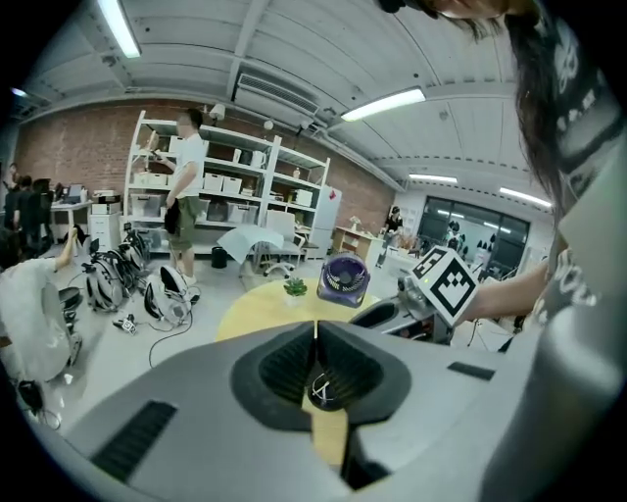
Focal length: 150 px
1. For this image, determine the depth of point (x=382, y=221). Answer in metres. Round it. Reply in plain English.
Somewhere near 4.9 m.
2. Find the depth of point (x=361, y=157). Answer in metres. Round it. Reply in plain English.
Estimated at 3.0 m.
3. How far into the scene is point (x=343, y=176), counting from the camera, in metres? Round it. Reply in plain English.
Around 3.4 m.
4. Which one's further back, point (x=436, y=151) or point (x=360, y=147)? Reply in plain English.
Point (x=360, y=147), I'd say.
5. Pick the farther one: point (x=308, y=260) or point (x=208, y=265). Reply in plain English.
It would be point (x=308, y=260).
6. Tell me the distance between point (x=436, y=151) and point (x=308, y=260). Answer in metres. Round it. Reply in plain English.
I'd say 3.5 m.
